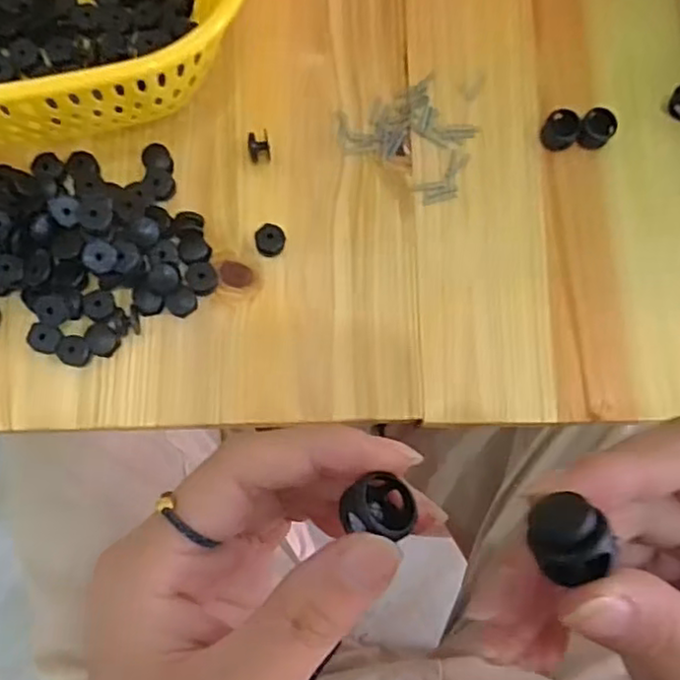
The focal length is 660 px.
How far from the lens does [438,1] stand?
0.349m

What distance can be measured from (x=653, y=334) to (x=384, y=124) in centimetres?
16.1

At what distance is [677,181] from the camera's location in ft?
1.090

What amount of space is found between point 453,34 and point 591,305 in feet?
0.496

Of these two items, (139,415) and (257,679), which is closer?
(257,679)

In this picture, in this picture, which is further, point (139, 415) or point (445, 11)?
point (445, 11)

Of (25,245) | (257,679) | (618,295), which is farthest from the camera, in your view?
(618,295)

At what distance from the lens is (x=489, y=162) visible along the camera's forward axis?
12.96 inches

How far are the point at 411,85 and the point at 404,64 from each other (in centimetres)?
1.2

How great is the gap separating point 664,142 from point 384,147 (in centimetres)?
13.8

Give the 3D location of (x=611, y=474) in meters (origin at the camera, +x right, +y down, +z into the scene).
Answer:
(0.059, 0.029, 0.144)

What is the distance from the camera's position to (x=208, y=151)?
321 mm

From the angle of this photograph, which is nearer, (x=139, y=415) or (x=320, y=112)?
(x=139, y=415)

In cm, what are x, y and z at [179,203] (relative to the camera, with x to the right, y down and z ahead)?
(-7.4, -6.2, 31.1)

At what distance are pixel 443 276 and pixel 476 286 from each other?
16mm

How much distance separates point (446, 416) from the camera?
299mm

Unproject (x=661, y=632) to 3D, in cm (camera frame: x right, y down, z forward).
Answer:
(6.6, 6.0, 13.3)

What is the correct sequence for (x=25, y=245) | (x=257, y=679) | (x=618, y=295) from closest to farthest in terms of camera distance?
(x=257, y=679) → (x=25, y=245) → (x=618, y=295)

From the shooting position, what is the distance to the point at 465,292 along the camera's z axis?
1.031 feet

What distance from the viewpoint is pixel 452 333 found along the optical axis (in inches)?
12.15

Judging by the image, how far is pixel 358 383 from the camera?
0.300m

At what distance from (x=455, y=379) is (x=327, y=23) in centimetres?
18.8

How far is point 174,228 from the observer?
0.989 feet
